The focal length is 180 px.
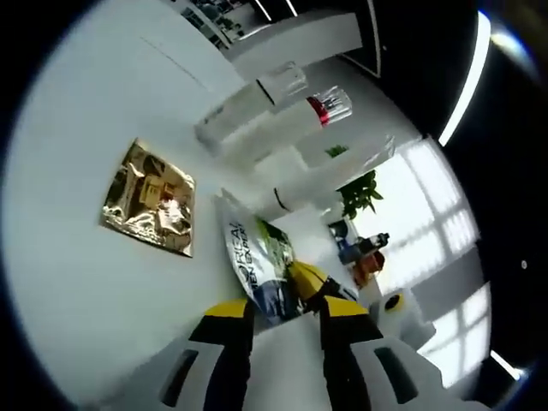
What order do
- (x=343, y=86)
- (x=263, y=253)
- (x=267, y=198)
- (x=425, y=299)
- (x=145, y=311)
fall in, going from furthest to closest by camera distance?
(x=343, y=86) > (x=425, y=299) > (x=267, y=198) > (x=263, y=253) > (x=145, y=311)

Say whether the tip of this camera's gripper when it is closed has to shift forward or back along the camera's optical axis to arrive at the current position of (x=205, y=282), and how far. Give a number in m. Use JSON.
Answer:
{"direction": "back", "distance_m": 0.021}

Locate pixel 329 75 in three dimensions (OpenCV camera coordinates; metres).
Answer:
(0.901, -2.660, 2.632)

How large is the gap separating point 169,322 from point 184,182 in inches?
3.84

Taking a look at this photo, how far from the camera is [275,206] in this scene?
22.7cm

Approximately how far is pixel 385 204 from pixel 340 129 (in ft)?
4.247

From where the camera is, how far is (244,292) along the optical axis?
13.4cm

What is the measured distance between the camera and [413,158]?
1983 mm

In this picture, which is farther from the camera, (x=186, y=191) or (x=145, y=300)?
(x=186, y=191)

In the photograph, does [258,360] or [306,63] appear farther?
[306,63]

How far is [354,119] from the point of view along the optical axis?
238.0 centimetres

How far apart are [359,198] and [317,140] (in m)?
2.022

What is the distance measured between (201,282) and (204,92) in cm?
26.8

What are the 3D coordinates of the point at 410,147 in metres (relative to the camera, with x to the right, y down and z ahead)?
(1.855, -0.970, 2.006)

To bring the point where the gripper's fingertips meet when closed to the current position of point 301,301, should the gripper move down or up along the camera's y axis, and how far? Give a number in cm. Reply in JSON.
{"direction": "down", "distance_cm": 5.6}

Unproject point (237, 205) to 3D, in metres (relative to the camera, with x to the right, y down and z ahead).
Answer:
(-0.046, -0.009, 0.182)

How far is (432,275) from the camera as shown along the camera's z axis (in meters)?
1.697

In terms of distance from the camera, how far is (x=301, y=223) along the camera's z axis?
401 millimetres

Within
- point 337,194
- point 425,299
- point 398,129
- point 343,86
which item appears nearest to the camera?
point 337,194

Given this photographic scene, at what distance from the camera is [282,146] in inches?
9.43

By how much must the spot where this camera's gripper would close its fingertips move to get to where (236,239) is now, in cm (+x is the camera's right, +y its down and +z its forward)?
(-3.7, -2.9, 3.0)

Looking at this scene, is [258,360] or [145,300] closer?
[145,300]

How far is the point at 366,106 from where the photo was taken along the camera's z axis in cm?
231.7

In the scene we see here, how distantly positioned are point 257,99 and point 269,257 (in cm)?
16.9

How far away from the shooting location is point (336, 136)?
2.459 metres

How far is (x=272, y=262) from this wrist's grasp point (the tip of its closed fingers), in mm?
69

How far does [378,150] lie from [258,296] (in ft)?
0.647
